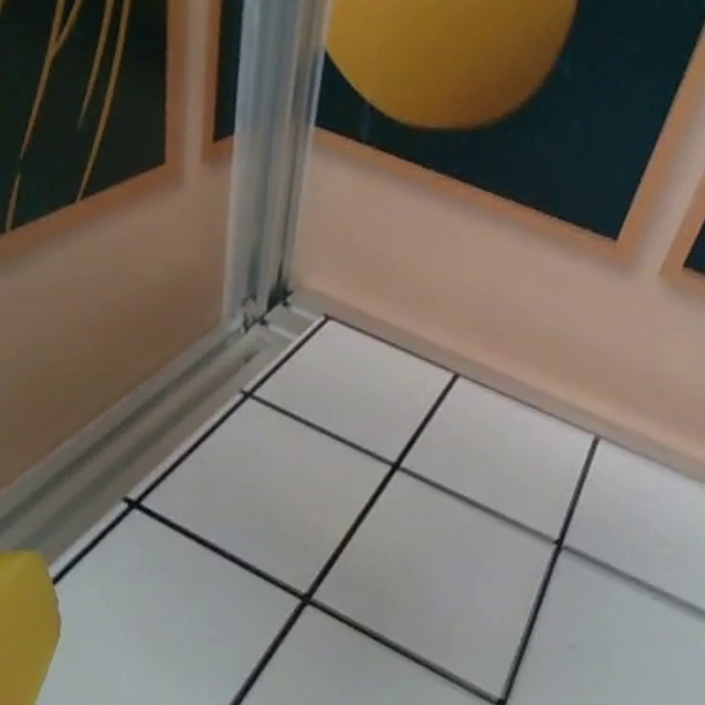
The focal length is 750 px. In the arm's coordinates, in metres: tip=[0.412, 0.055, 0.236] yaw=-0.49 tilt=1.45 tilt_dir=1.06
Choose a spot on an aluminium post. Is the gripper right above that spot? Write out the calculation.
Aluminium post: at (274, 108)
Spot straight below the gripper: below the image
Gap right in the image ≈ -0.075 m
Gap up in the image ≈ 0.406 m
Image right, in the arm's axes = (cos(yaw), sin(yaw)) = (cos(-0.49), sin(-0.49)) = (0.882, -0.471)
Image up, in the arm's axes = (-sin(yaw), cos(yaw)) = (0.471, 0.882)
Move = gap right * image right + gap up * image up = -0.075 * (0.882, -0.471) + 0.406 * (0.471, 0.882) = (0.125, 0.393) m
New position = tip + move = (0.412, 0.055) + (0.125, 0.393) = (0.537, 0.448) m
Distance to move = sqrt(0.125^2 + 0.393^2) = 0.412 m
Lined up (within 0.02 m)? 0.412 >= 0.02, so no
